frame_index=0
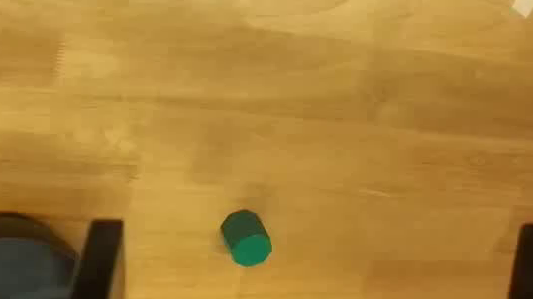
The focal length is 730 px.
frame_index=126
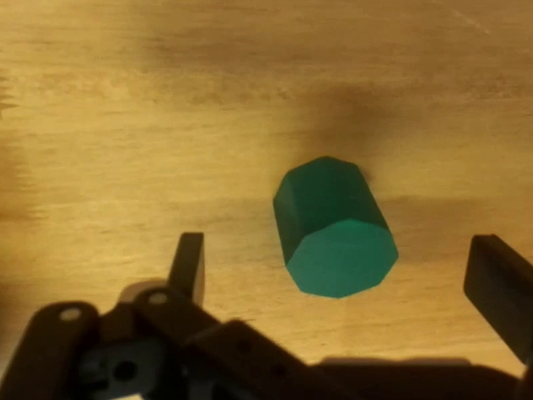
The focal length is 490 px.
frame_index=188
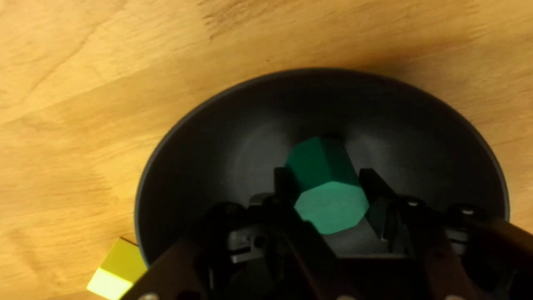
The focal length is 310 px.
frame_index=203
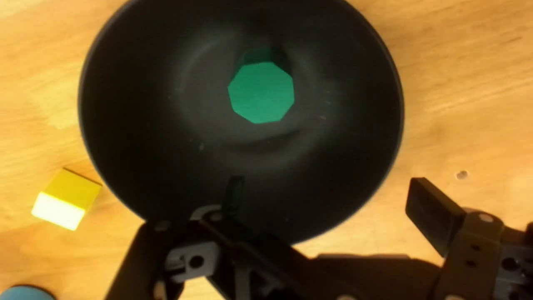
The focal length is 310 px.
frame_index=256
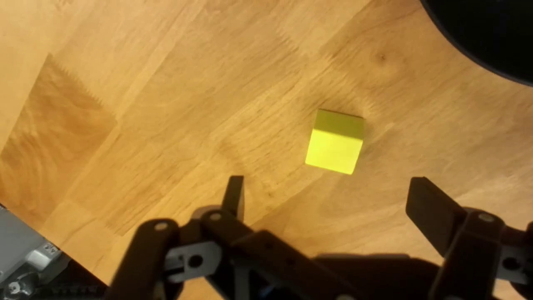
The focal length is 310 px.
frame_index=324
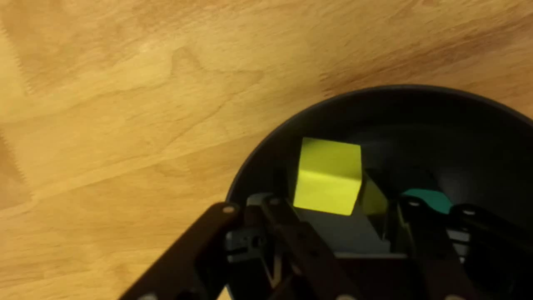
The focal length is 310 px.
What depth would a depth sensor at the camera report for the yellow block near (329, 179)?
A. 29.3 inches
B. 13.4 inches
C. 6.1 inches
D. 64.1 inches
C.
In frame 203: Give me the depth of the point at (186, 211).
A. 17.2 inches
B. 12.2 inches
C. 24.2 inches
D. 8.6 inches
D.
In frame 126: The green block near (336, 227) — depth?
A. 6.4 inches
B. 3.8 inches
A.
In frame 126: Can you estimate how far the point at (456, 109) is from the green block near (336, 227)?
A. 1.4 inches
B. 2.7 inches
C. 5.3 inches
B.
